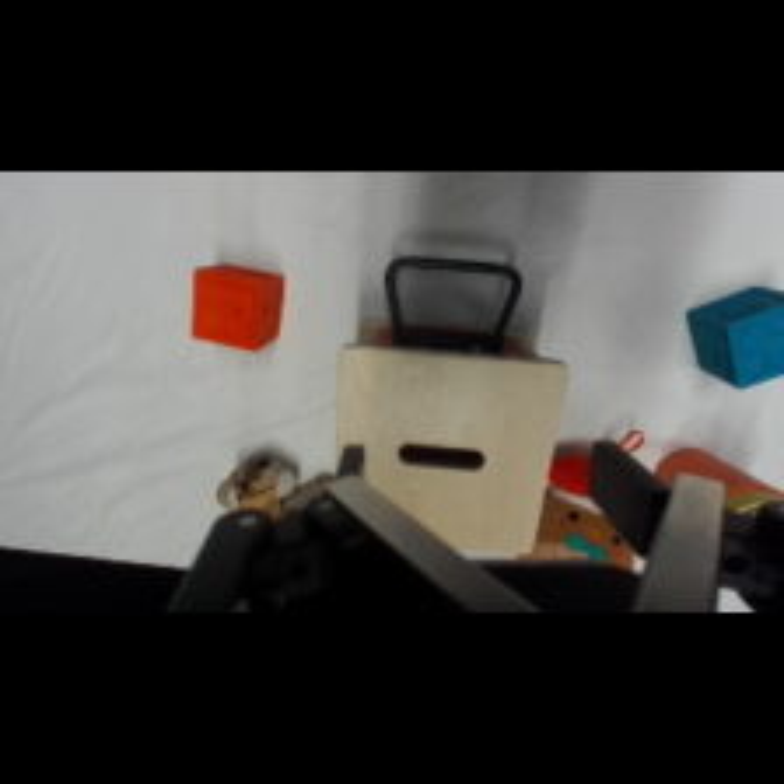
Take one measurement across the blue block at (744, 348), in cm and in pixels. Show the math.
Actual size ≈ 7.3 cm
Edge pixels: (732, 296), (752, 381)
Size in pixels = √((752 − 732)² + (381 − 296)²) = 87 px
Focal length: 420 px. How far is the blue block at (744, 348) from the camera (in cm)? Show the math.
Depth = focal length × actual size ÷ size in pixels = 420 × 7.3 ÷ 87 = 35.2 cm
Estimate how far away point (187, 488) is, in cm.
46.4
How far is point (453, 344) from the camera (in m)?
0.322
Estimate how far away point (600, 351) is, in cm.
38.7
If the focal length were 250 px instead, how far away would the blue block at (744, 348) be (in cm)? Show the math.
Depth = focal length × actual size ÷ size in pixels = 250 × 7.3 ÷ 87 = 21.0 cm
